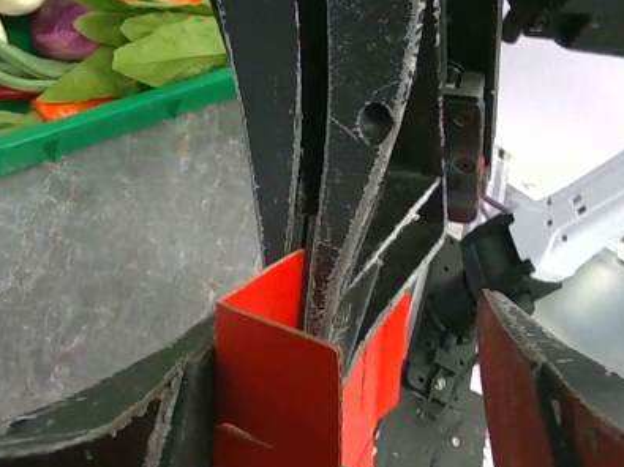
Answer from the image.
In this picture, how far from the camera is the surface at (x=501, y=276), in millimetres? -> It's about 520 millimetres away.
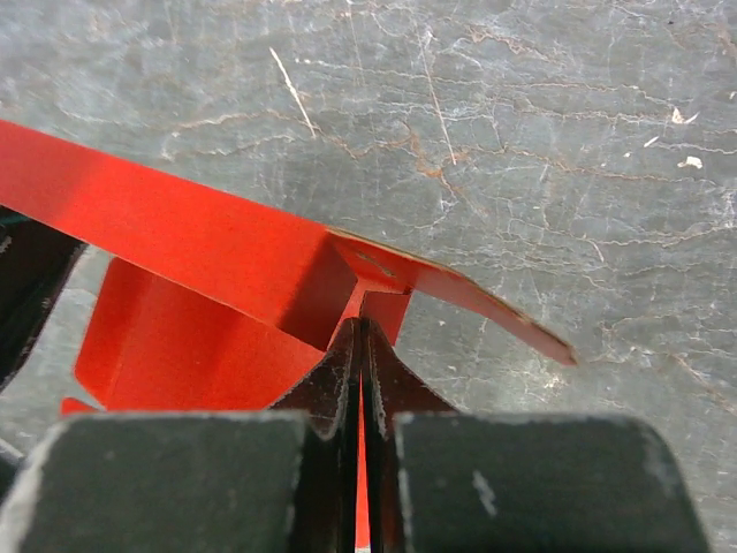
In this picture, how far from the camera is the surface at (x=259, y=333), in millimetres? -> It's about 183 millimetres away.
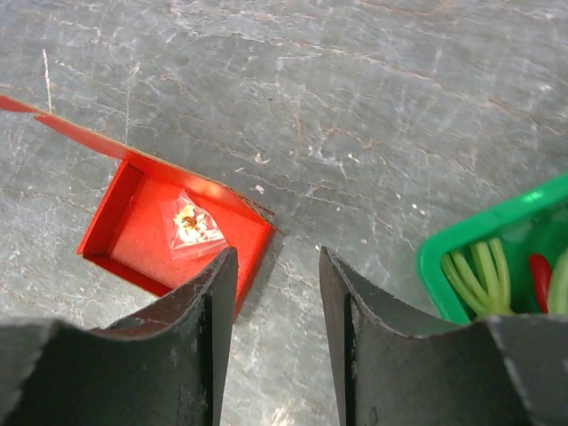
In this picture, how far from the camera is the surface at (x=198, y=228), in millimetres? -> It's about 273 millimetres away.
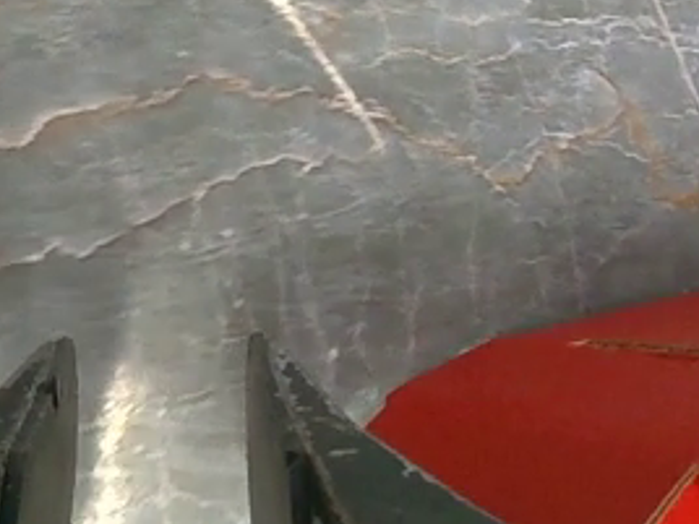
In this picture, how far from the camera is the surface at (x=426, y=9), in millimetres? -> It's about 208 millimetres away.
